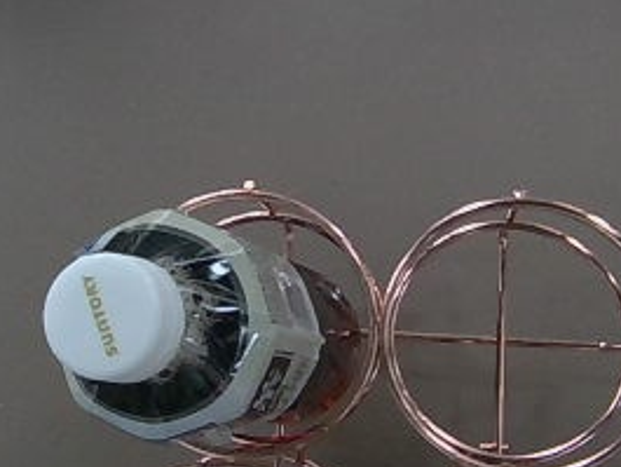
(1) Where along the depth axis is the spot at column 483, row 118, counting from the camera, in cm? Leave out the unit.
Solution: 50
(2) Which is closer to the camera if you compare the spot at column 242, row 254 and the spot at column 427, row 334?
Solution: spot at column 242, row 254
(3) If I'm looking through this camera, how far away is the spot at column 162, row 22, in cm? Leave out the unit.
Solution: 52
(4) depth from camera for the spot at column 282, row 465
Answer in cm. Leave out the unit.
Solution: 47
(5) Find the depth of the spot at column 366, row 437. Answer in cm. Leave out the unit.
Solution: 48
(6) Guess how far the spot at column 312, row 66 is from the lens. Answer in cm. Leave out the unit.
Solution: 51
(7) Straight-line distance, the spot at column 427, row 334 to the spot at column 242, row 254, in cm? Leave out the unit.
Solution: 20
(8) How far is the spot at column 483, row 118 from the spot at column 162, row 22, in cm? Leave out the unit.
Solution: 16
